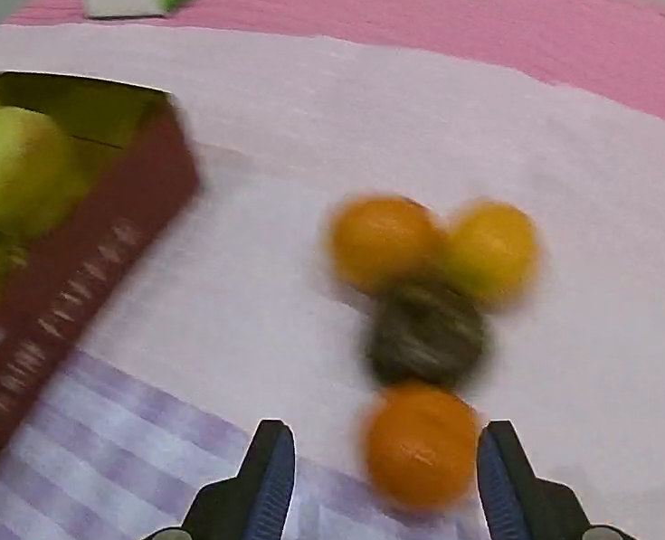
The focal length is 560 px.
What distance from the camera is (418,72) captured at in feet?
1.02

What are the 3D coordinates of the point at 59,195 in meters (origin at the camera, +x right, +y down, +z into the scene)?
(-0.131, -0.036, 0.242)

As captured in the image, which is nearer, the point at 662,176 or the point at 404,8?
the point at 662,176

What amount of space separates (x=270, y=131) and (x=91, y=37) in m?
0.24

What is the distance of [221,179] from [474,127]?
0.429 ft

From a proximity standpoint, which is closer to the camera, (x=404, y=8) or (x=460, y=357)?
(x=460, y=357)

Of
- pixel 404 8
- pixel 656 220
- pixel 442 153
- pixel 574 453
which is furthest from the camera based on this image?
pixel 404 8

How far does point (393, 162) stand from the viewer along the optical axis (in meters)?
0.26

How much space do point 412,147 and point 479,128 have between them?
0.126ft

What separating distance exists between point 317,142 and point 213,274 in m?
0.09

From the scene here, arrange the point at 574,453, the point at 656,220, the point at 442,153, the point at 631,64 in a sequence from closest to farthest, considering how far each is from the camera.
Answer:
the point at 574,453 → the point at 656,220 → the point at 442,153 → the point at 631,64

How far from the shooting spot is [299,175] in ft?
0.87

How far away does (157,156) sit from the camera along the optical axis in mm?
229

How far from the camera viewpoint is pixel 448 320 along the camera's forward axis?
17.9 cm

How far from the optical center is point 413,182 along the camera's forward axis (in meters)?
0.25

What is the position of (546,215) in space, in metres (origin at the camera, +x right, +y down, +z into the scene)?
(0.094, -0.025, 0.232)

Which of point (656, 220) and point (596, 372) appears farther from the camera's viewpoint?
point (656, 220)

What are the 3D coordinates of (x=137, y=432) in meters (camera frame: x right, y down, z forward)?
(-0.073, 0.059, 0.191)

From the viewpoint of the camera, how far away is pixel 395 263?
193mm

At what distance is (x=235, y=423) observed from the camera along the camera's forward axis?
189 millimetres

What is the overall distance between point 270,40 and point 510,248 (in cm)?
24.9

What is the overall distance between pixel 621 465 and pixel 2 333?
8.74 inches

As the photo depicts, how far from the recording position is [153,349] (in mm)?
213
